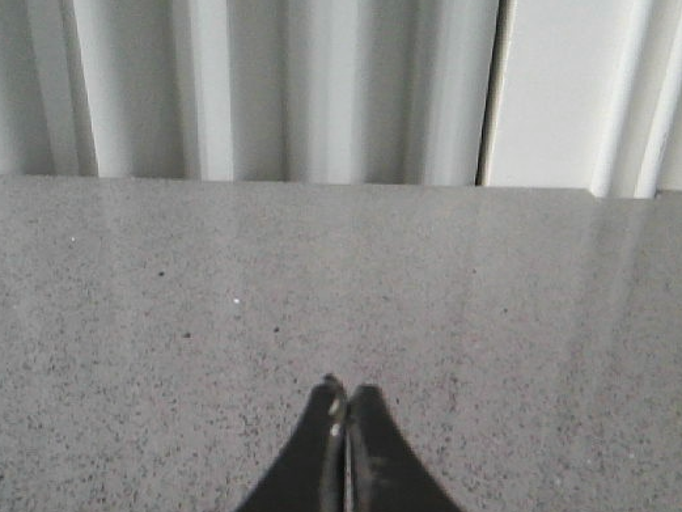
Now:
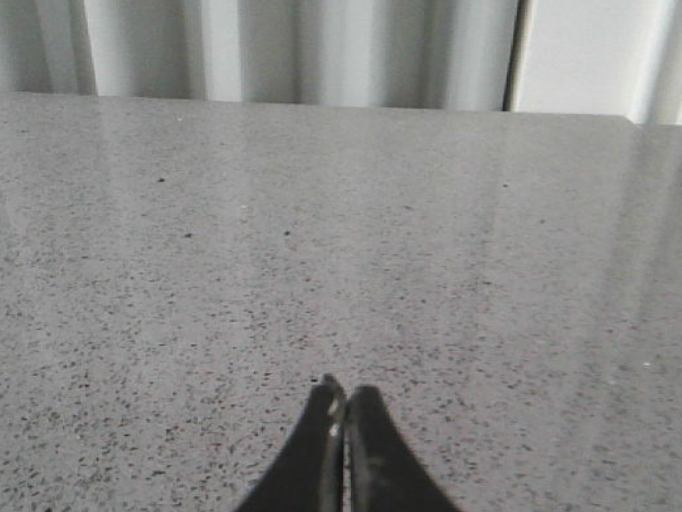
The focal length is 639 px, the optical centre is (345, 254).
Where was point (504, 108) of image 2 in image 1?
[477, 182]
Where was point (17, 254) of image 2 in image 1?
[34, 361]
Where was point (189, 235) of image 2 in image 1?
[188, 334]
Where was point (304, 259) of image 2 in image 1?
[292, 358]
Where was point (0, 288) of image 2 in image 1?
[21, 399]
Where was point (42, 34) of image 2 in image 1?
[46, 120]
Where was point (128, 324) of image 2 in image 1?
[136, 434]
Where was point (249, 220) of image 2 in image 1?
[242, 316]
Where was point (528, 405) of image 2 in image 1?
[485, 509]
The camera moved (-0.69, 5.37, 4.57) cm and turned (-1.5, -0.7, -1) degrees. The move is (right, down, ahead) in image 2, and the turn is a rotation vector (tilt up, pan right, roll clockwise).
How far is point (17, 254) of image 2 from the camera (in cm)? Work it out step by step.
Match in image 1: (34, 361)
Lens distortion: small
With the camera's turn undone = (34, 361) rotated by (1.5, 0.7, 1) degrees = (43, 338)
Disparity in y = 338 - 254 = 84 px
Pixels from centre = 338 - 254 = 84 px
Depth = (focal length * move down - pixels from centre * move ahead) / disparity = (639 * 5.37 - 84 * 4.57) / 84 = (3431.43 - 383.88) / 84 = 3047.55 / 84 = 36.3 cm
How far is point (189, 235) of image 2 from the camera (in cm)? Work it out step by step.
Match in image 1: (188, 334)
Lens distortion: small
With the camera's turn undone = (188, 334) rotated by (1.5, 0.7, 1) degrees = (195, 314)
Disparity in y = 314 - 235 = 79 px
Pixels from centre = 314 - 254 = 60 px
Depth = (focal length * move down - pixels from centre * move ahead) / disparity = (639 * 5.37 - 60 * 4.57) / 79 = (3431.43 - 274.2) / 79 = 3157.23 / 79 = 40.0 cm
